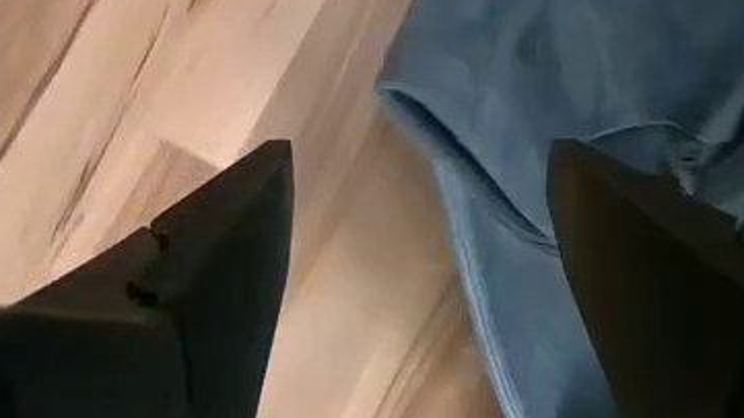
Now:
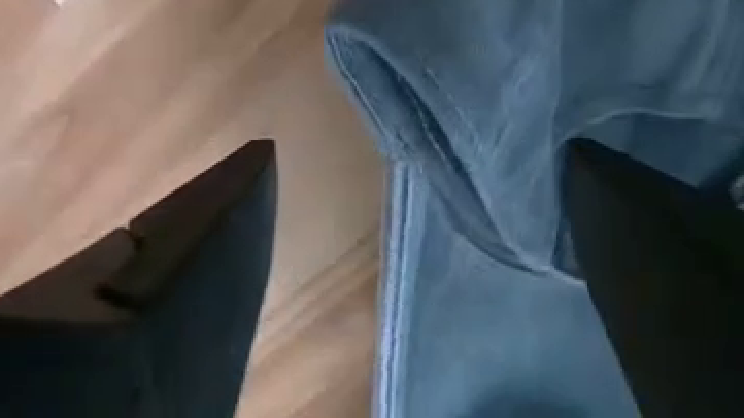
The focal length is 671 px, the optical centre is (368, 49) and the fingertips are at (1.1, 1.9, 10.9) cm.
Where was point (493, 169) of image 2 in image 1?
[493, 159]
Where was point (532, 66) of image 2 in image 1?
[493, 97]
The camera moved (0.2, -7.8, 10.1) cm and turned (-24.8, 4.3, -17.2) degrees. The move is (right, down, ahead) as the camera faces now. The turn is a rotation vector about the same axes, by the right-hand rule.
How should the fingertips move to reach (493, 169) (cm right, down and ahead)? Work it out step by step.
In image 1: (493, 159)
Lens distortion: small
Corrected for the turn = (493, 159) rotated by (24.8, -4.3, 17.2) degrees = (449, -107)
Shift in y = -107 - 169 = -276 px
Pixels from centre = -107 - 49 = -156 px
Depth = (focal length × move down - pixels from centre × move ahead) / shift = (671 × (-7.8) - (-156) × 10.1) / (-276) = (-5233.8 - (-1575.6)) / (-276) = -3658.2 / (-276) = 13.3 cm
Right of the camera = (x - centre x) × depth / focal length = (493 - 368) × 13.3 / 671 = 2.5 cm
Down from the camera = (y - centre y) × depth / focal length = (169 - 49) × 13.3 / 671 = 2.4 cm
From the fingertips = (right, down, depth) - fingertips = (2.5, 2.4, 13.3) - (1.1, 1.9, 10.9) = (1.4, 0.5, 2.4) cm
Between the fingers? no
